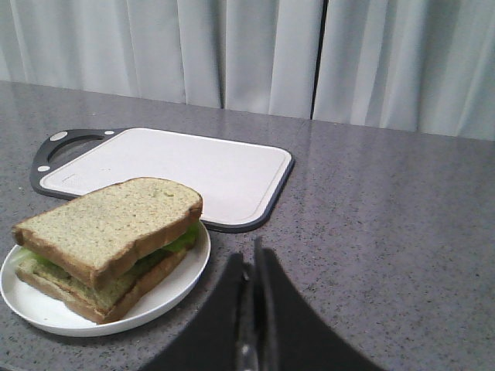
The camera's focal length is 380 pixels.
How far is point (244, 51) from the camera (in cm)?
77.0
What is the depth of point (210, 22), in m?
0.760
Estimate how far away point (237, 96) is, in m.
0.817
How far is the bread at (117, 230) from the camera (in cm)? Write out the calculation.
Actual size ≈ 13.8 cm
Opposite edges: (49, 259), (200, 195)
Size in pixels = √((200 - 49)² + (259 - 195)²) = 164 px
Distance = focal length × actual size / size in pixels = 380 × 13.8 / 164 = 32.0 cm
